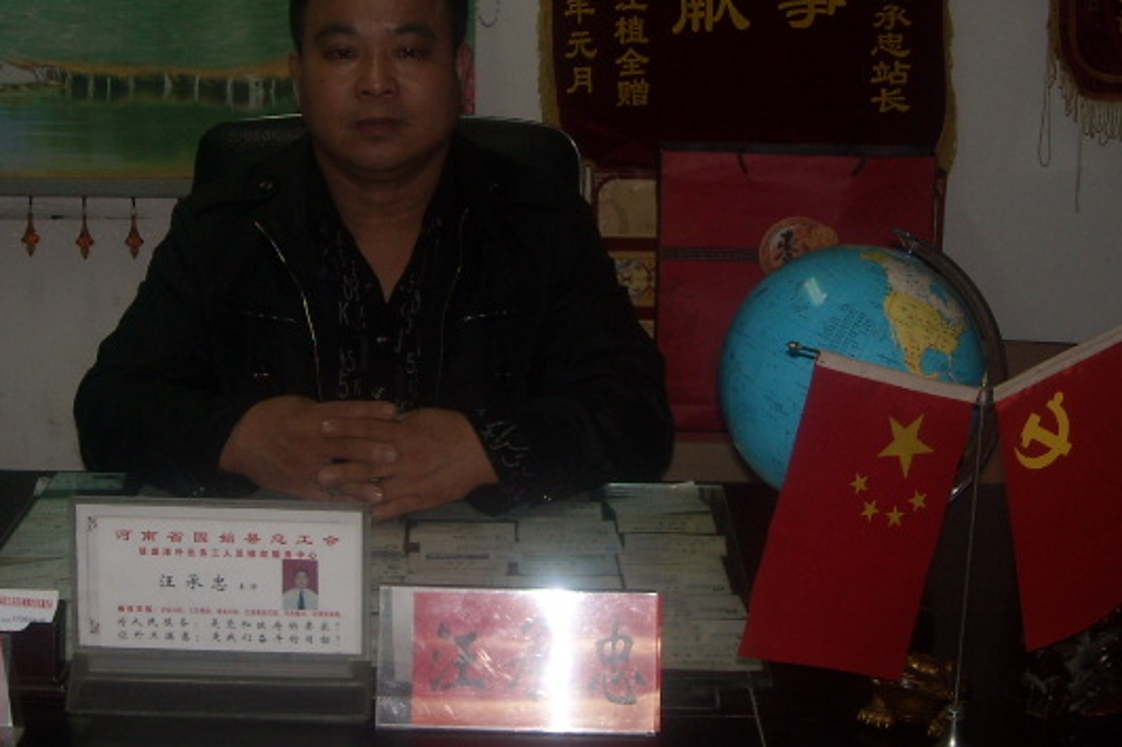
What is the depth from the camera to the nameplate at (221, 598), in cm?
160.7
